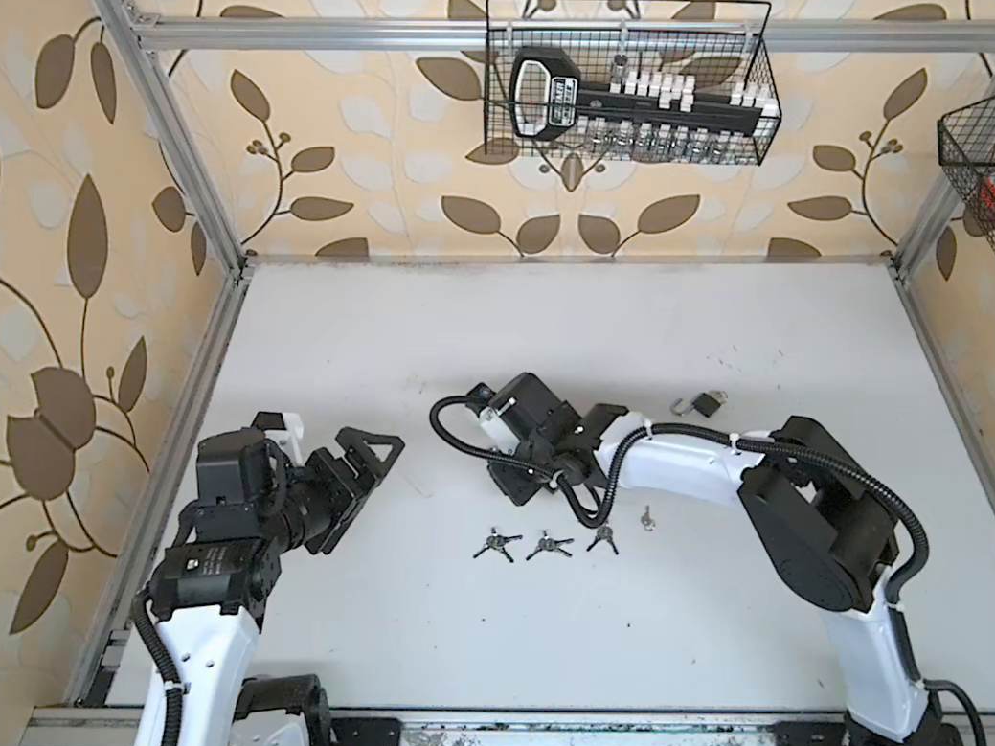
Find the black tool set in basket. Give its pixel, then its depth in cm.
(551, 98), 85.8 cm
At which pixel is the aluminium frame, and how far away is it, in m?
(150, 39), 0.937 m
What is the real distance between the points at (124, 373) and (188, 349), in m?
0.204
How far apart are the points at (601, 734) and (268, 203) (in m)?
0.936
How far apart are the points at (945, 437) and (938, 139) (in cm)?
42.5
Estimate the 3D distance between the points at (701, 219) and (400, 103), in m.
0.525
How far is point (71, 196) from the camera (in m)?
0.849
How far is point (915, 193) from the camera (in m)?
1.156
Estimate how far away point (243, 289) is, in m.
1.206
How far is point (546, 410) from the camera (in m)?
0.761
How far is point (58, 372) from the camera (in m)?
0.829
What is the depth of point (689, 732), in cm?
77.5
